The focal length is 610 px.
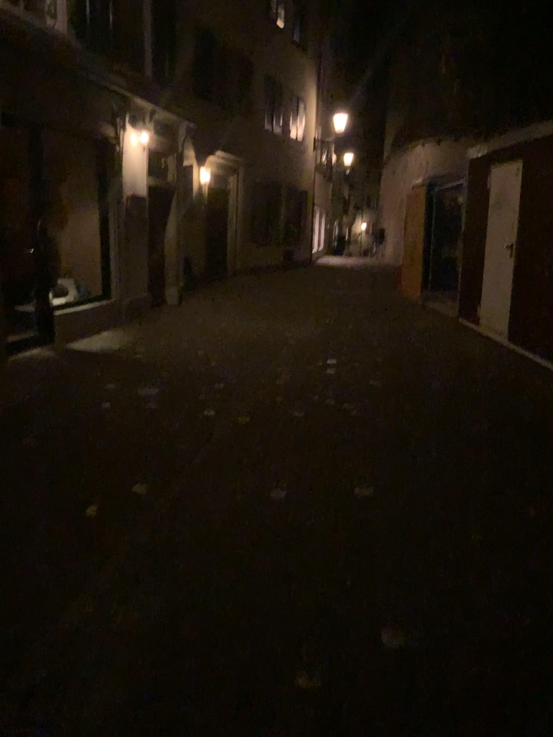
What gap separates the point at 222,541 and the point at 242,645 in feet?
2.24

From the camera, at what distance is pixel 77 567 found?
2.58 meters

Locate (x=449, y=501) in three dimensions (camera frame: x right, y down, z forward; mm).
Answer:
(897, 725, 3172)

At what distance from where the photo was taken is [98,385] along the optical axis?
4.92 m

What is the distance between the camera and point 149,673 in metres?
2.01

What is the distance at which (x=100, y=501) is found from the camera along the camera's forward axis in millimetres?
3129

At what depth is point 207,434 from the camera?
4117 millimetres

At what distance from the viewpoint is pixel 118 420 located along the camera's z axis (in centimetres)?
424

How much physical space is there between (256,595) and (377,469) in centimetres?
137

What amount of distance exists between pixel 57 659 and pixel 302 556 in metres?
1.05

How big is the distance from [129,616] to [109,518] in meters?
0.76

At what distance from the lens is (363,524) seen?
2939mm

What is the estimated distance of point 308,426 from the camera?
430cm

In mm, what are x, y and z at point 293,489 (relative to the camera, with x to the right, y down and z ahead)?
(99, 696, 3314)

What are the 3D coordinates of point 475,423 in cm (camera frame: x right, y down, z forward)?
(141, 44, 434)

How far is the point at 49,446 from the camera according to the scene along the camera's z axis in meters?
3.72
